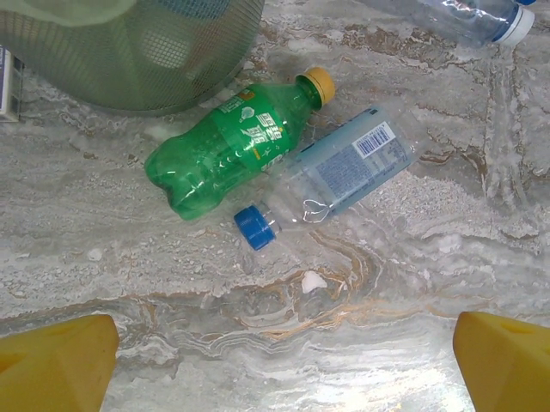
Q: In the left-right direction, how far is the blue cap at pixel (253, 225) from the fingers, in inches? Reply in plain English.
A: 0.9 inches to the left or so.
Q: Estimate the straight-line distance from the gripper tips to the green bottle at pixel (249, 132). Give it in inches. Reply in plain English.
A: Estimated at 6.7 inches.
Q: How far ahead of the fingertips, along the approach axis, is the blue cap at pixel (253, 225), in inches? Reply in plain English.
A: About 5.8 inches, forward only.
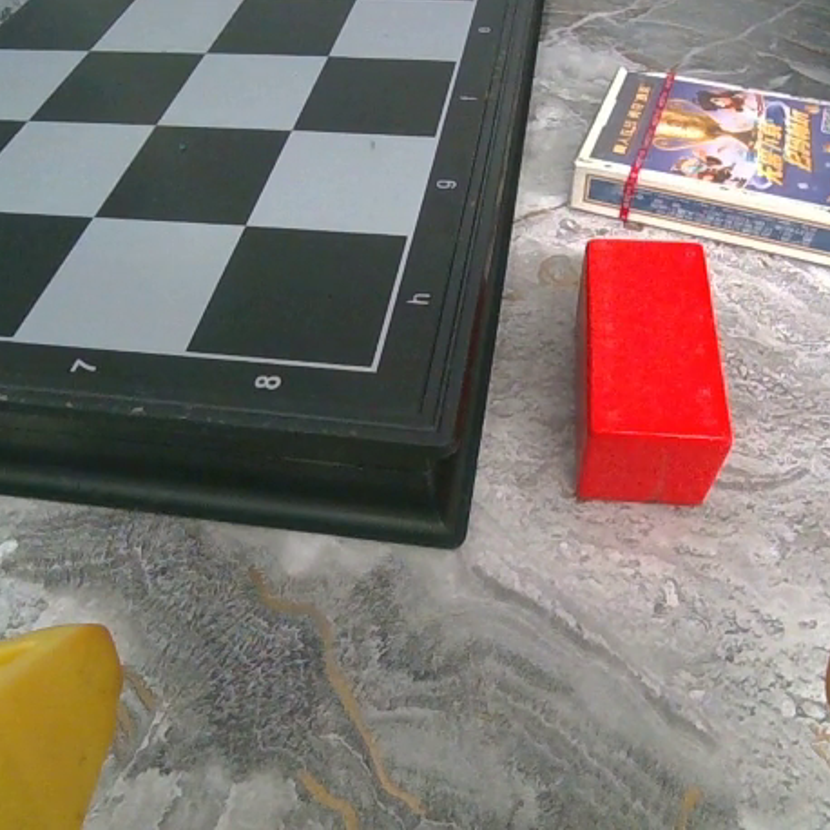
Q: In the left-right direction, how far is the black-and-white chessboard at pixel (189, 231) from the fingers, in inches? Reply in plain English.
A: 2.6 inches to the left or so.
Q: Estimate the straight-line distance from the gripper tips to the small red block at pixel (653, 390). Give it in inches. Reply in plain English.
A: Estimated at 3.1 inches.
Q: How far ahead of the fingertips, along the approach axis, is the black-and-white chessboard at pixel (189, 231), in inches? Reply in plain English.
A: About 4.0 inches, forward only.
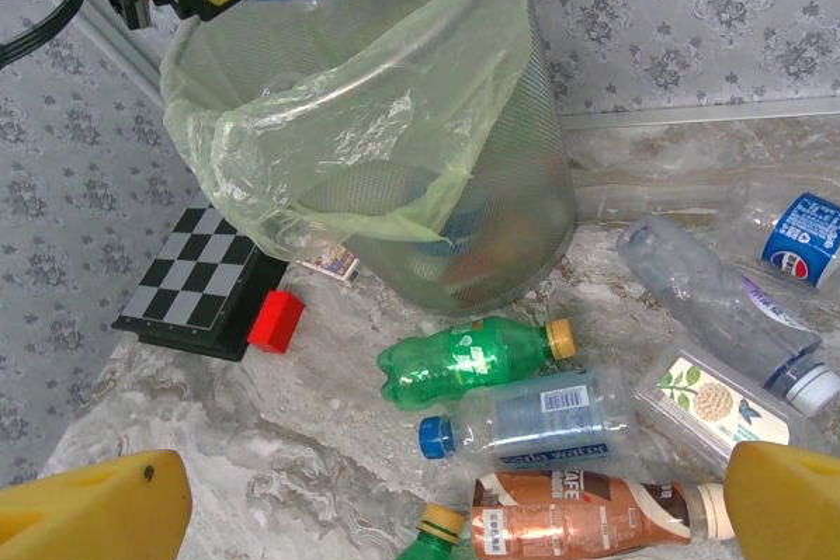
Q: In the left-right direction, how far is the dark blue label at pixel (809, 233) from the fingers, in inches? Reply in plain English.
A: 9.9 inches to the right or so.
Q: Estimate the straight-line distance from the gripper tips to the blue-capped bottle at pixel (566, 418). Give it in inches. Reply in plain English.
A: Estimated at 11.8 inches.
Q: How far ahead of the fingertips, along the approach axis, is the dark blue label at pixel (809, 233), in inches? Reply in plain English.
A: About 11.1 inches, forward only.
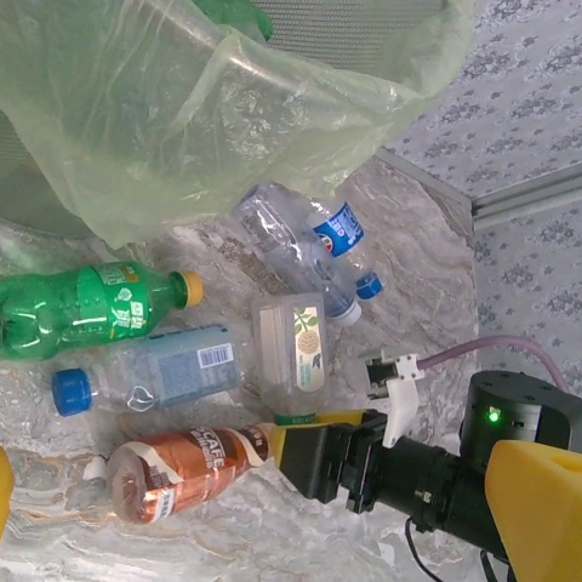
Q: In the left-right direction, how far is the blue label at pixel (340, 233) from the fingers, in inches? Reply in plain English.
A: 3.9 inches to the right or so.
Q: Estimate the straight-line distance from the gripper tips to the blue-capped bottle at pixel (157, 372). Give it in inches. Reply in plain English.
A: Estimated at 10.6 inches.
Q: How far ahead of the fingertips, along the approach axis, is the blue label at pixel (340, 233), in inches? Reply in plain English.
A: About 16.3 inches, forward only.
